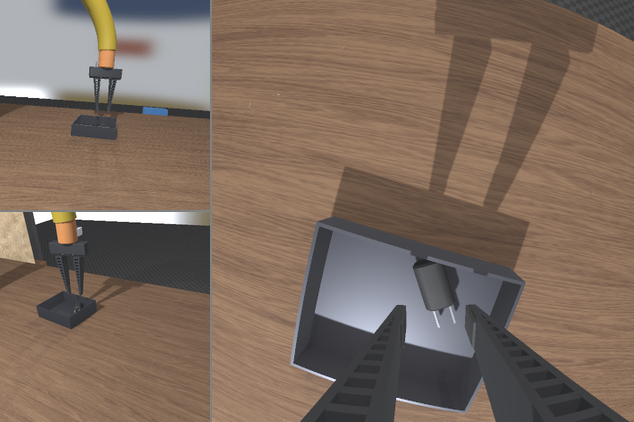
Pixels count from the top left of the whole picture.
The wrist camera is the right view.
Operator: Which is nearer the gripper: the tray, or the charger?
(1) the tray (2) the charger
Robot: (2) the charger
